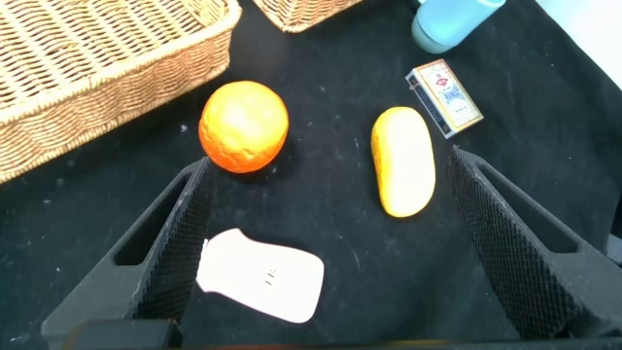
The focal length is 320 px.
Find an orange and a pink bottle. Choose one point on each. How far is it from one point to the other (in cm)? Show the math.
Orange: at (243, 126), depth: about 23.5 cm
Pink bottle: at (259, 275), depth: about 23.5 cm
Difference in the image plane: about 11.2 cm
Depth difference = 23.5 - 23.5 = 0.0 cm
Total distance = sqrt(difference in the image plane^2 + depth difference^2) = sqrt(11.2^2 + 0.0^2) = 11.2 cm
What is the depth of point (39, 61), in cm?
25.7
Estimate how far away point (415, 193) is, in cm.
30.2
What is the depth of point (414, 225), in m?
0.333
